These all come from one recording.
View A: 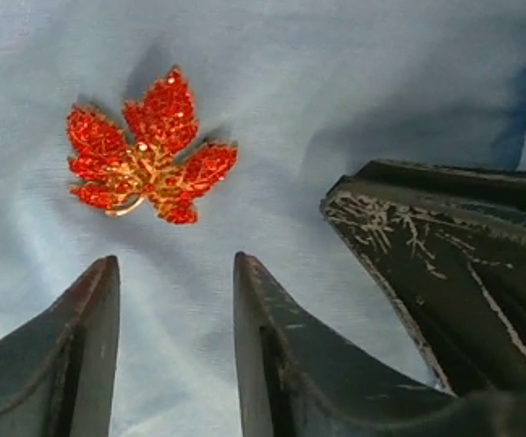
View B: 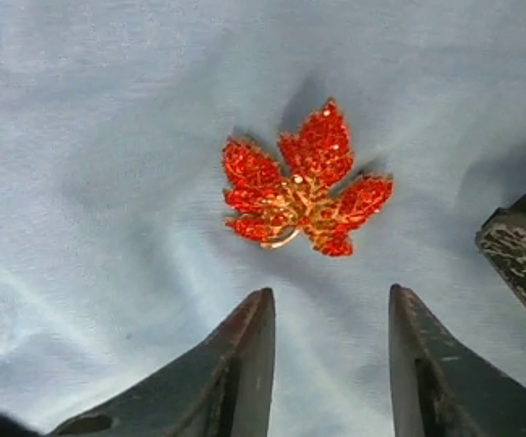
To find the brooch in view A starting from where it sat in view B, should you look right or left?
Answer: left
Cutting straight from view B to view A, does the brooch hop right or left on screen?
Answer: left
